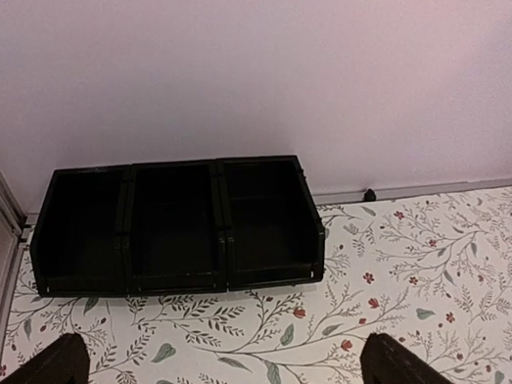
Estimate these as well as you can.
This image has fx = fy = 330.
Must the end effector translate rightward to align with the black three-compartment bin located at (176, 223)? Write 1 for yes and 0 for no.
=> 0
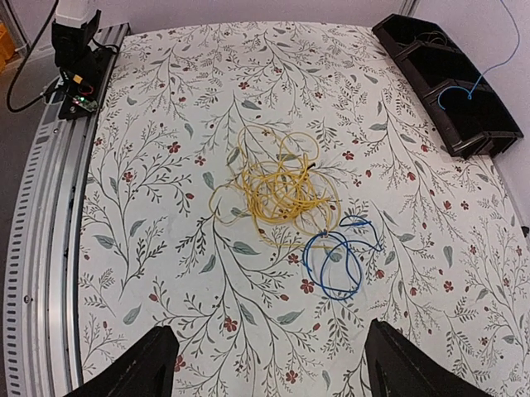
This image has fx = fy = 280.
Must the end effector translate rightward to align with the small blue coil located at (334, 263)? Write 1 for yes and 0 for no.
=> 1
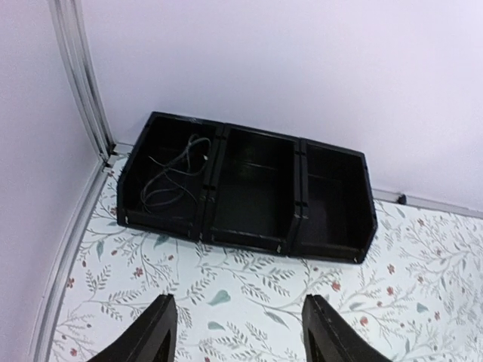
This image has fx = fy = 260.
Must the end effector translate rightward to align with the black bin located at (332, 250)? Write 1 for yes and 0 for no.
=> 1
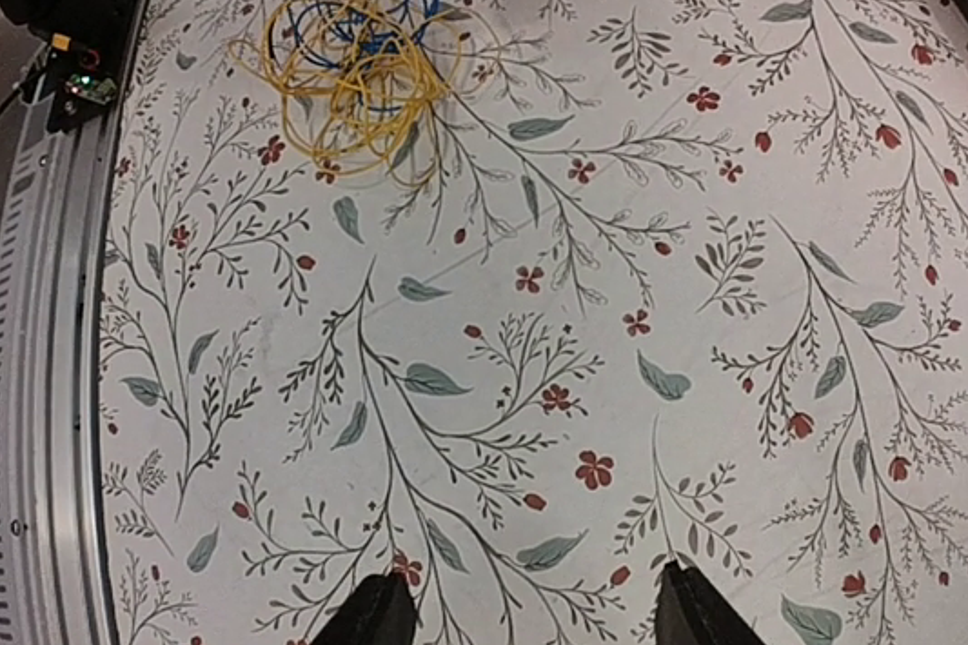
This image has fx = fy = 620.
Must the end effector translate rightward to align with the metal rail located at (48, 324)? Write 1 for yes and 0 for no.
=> 0
